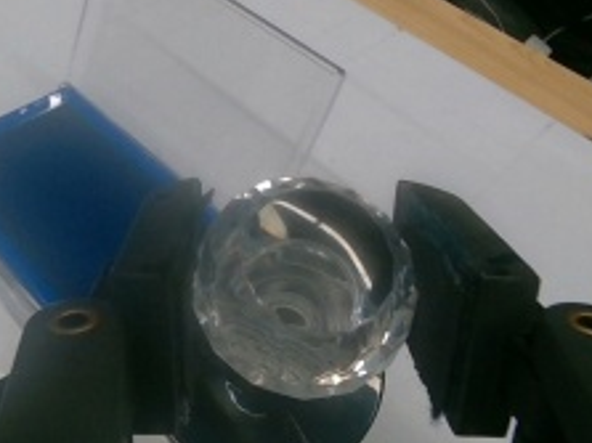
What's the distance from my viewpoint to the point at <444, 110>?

around 36.0 centimetres

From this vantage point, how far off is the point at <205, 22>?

around 24.0 centimetres

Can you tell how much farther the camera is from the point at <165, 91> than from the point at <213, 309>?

around 17.6 centimetres

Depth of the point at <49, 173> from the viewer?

around 25.4 centimetres

